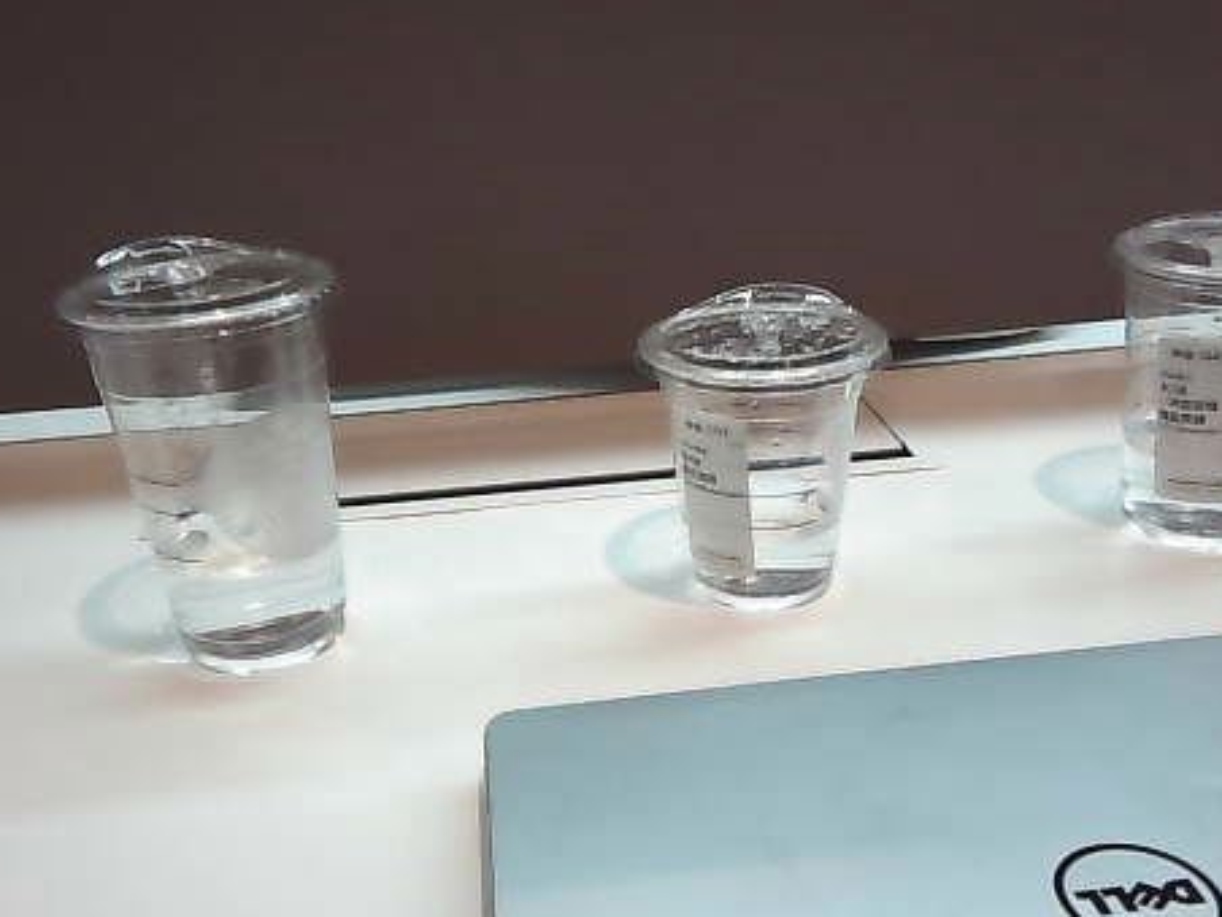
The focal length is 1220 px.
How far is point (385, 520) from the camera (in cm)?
60.2
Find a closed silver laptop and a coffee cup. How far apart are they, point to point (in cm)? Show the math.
Closed silver laptop: pixel (969, 839), depth ≈ 33.8 cm
Coffee cup: pixel (758, 442), depth ≈ 45.4 cm
Offset in the image plane ≈ 12.3 cm
Depth offset = 45.4 - 33.8 = 11.6 cm
Straight-line distance = √(offset in the image plane² + depth offset²) = √(12.3² + 11.6²) = 16.9 cm
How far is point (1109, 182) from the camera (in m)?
0.711
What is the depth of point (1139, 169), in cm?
71.0
